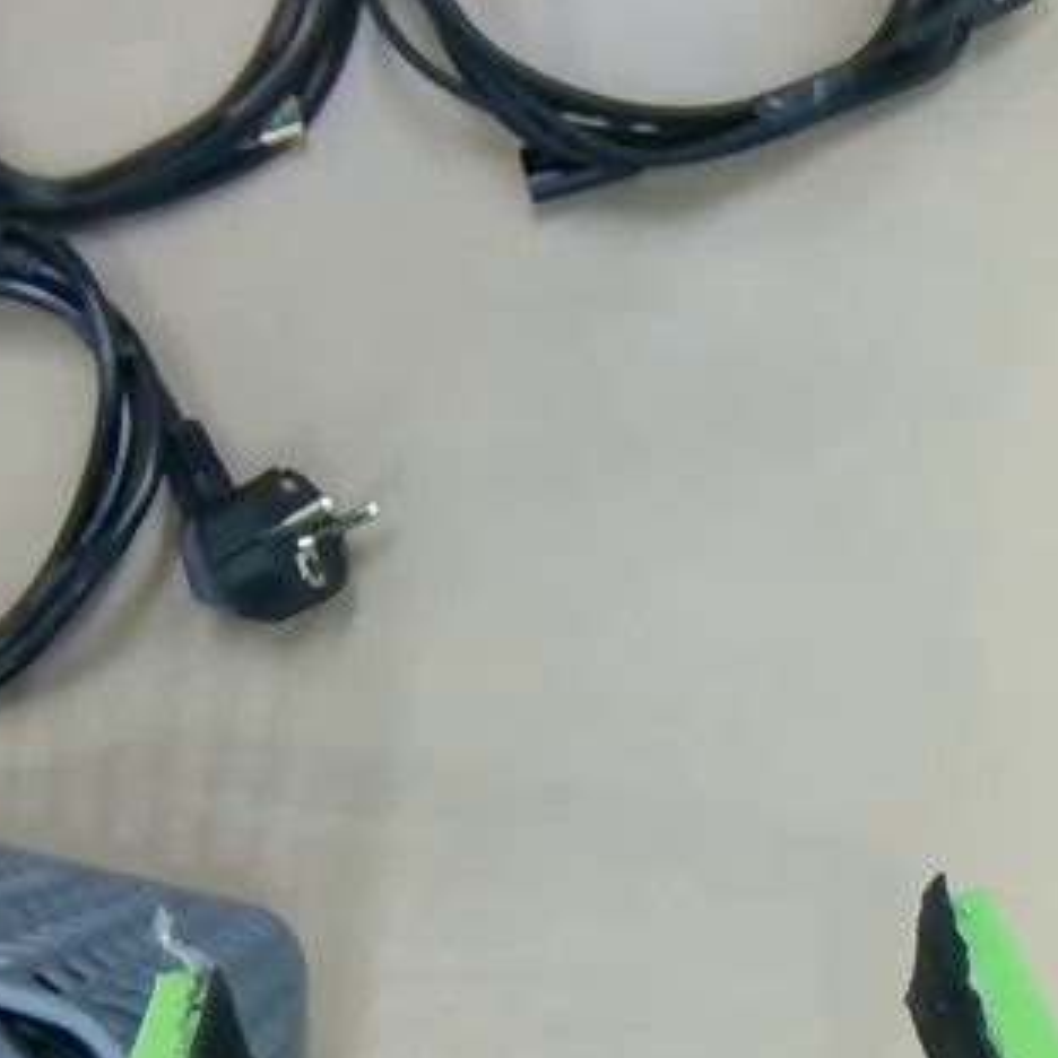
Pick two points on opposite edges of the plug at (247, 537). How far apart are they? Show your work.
Actual span ≈ 3.8 cm
Edge pixels: (218, 605), (278, 469)
Apparent span = √((278 − 218)² + (605 − 469)²) = 149 px
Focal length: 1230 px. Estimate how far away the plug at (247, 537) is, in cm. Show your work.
Depth = focal length × actual span ÷ apparent span = 1230 × 3.8 ÷ 149 = 31.4 cm
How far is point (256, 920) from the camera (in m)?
0.32
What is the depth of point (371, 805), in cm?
33.1
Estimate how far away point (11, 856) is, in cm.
33.2
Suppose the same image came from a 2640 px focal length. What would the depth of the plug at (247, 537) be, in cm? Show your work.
Depth = focal length × actual span ÷ apparent span = 2640 × 3.8 ÷ 149 = 67.3 cm
